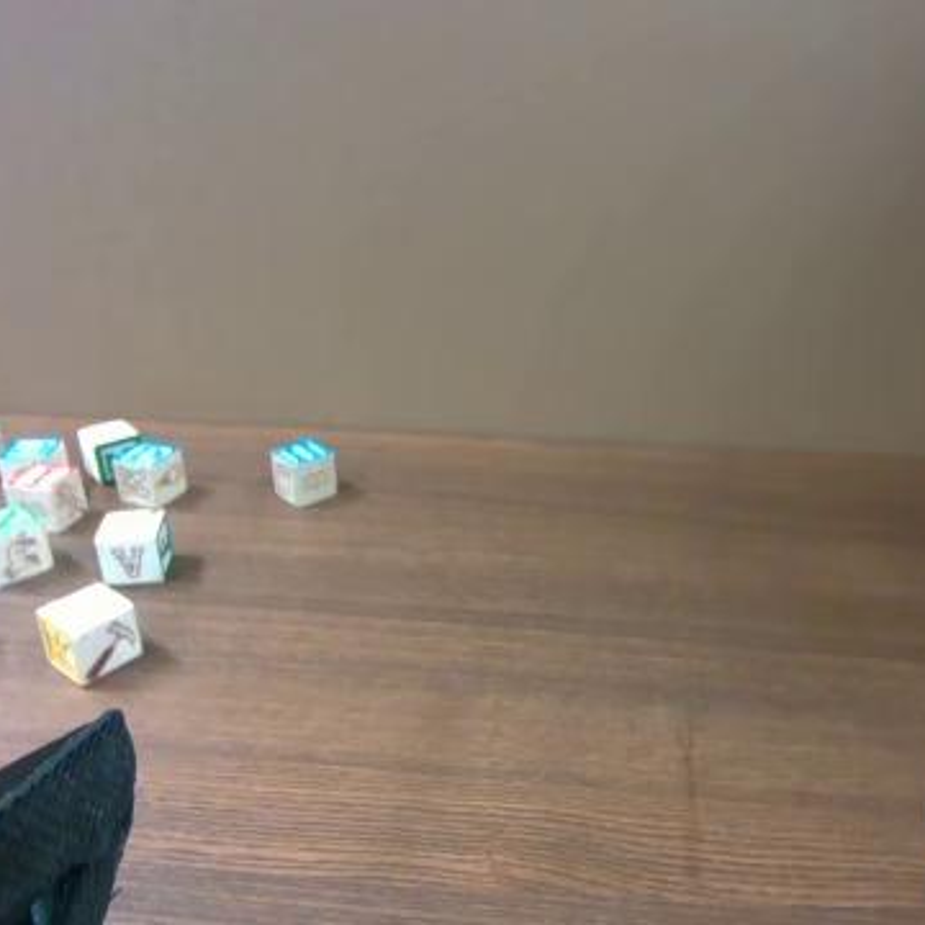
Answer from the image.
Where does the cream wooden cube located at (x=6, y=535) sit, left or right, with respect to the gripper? Left
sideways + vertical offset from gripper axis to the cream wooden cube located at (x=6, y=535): Left: 280 mm, down: 145 mm
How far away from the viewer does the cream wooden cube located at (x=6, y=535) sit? 433 mm
